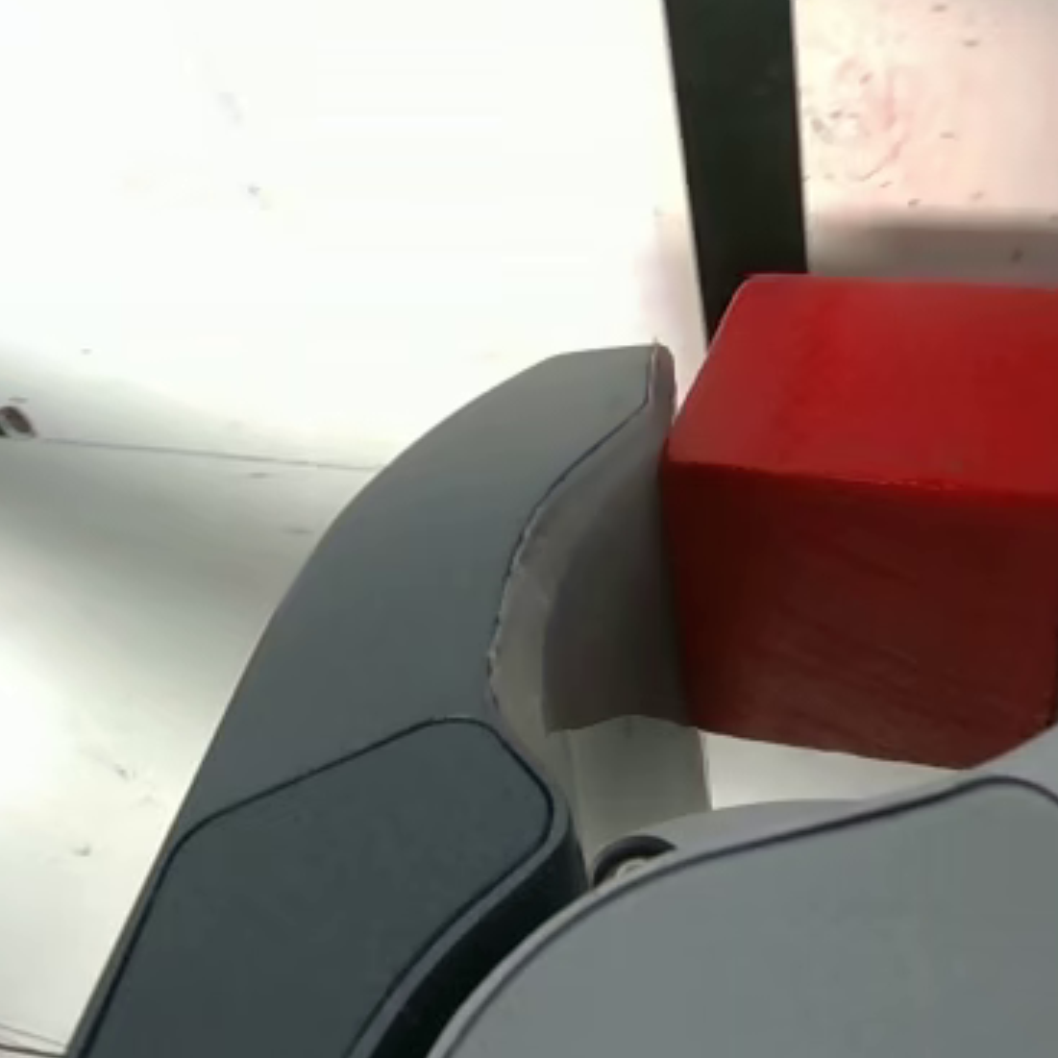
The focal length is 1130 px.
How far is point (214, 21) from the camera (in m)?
0.17
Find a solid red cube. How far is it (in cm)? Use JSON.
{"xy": [874, 448], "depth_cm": 10.7}
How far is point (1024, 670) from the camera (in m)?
0.11
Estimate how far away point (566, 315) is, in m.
0.19
